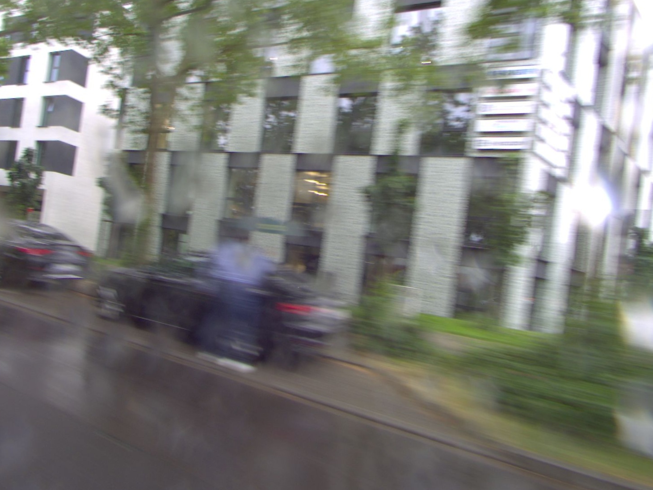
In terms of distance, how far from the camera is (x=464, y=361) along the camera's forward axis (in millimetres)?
6712

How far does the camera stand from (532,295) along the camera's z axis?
19303 mm

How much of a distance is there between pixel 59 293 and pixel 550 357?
9568 millimetres

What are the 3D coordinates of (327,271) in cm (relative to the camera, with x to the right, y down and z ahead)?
(-1, 116, 2038)

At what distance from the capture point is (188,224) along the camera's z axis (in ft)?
78.6

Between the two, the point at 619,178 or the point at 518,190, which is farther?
the point at 518,190

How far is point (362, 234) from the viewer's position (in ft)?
65.3

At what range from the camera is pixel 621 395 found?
485 cm

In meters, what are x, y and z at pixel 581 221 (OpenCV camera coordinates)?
(12.74, -1.14, 23.19)

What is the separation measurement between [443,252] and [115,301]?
14.0m

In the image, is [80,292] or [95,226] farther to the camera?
[95,226]

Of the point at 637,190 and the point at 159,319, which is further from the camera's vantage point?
the point at 637,190

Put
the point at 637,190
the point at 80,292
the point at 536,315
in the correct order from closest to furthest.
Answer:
the point at 80,292 → the point at 536,315 → the point at 637,190

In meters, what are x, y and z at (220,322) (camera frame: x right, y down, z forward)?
(-1.40, 0.97, 5.65)

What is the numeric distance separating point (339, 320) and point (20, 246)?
6.97 m

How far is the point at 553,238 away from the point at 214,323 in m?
18.5

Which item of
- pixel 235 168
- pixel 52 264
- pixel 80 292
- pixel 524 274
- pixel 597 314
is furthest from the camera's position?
pixel 235 168

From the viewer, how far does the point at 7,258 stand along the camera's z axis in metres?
8.57

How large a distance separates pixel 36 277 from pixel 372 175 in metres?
14.4

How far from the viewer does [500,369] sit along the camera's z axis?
5.65 m

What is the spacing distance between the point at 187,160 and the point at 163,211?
316 cm

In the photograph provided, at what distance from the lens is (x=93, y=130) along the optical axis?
31.3 meters

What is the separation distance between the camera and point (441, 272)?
18459mm
